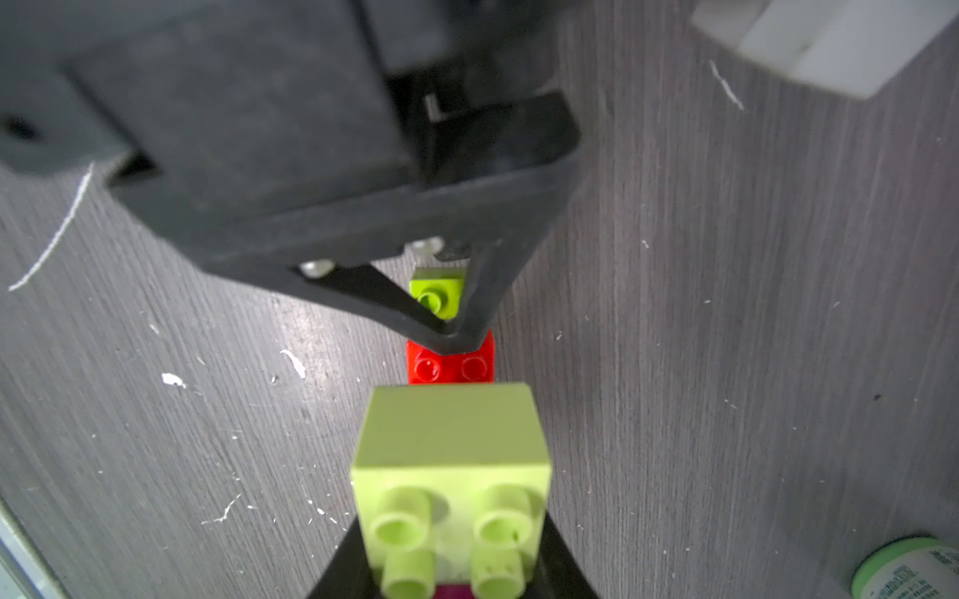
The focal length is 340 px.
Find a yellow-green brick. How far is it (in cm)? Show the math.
Pixel: (451, 472)
Endpoints: (354, 491), (548, 491)
Apparent size = 548 − 354 = 194 px
Actual size ≈ 3.2 cm
Depth = focal length × actual size ÷ apparent size = 340 × 3.2 ÷ 194 = 5.6 cm
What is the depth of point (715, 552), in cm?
20.8
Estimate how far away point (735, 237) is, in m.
0.149
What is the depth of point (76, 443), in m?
0.173
